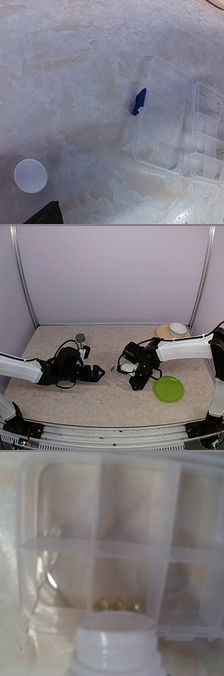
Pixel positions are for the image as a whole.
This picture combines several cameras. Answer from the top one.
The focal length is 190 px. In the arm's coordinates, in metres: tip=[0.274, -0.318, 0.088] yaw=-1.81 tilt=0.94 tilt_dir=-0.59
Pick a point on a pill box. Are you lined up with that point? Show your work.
Pill box: at (206, 135)
Going straight down, the gripper lands at: (105, 205)
Offset right in the image ~ 0.130 m
Offset up in the image ~ 0.082 m
Image right, in the arm's axes = (cos(yaw), sin(yaw)) = (cos(-1.81), sin(-1.81)) = (-0.237, -0.972)
Image up, in the arm's axes = (-sin(yaw), cos(yaw)) = (0.972, -0.237)
Move = offset right * image right + offset up * image up = 0.130 * (-0.237, -0.972) + 0.082 * (0.972, -0.237) = (0.049, -0.146) m
Target = tip + move = (0.274, -0.318) + (0.049, -0.146) = (0.323, -0.464) m
Distance to move = sqrt(0.049**2 + (-0.146)**2) = 0.154 m
Lined up (within 0.02 m)? 0.154 >= 0.02, so no
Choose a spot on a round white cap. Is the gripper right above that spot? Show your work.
Round white cap: at (31, 175)
Going straight down, the gripper lands at: (105, 205)
Offset right in the image ~ -0.067 m
Offset up in the image ~ 0.021 m
Image right, in the arm's axes = (cos(yaw), sin(yaw)) = (cos(-1.81), sin(-1.81)) = (-0.237, -0.972)
Image up, in the arm's axes = (-sin(yaw), cos(yaw)) = (0.972, -0.237)
Move = offset right * image right + offset up * image up = -0.067 * (-0.237, -0.972) + 0.021 * (0.972, -0.237) = (0.036, 0.060) m
Target = tip + move = (0.274, -0.318) + (0.036, 0.060) = (0.310, -0.258) m
Distance to move = sqrt(0.036**2 + 0.060**2) = 0.070 m
Lined up (within 0.02 m)? 0.070 >= 0.02, so no
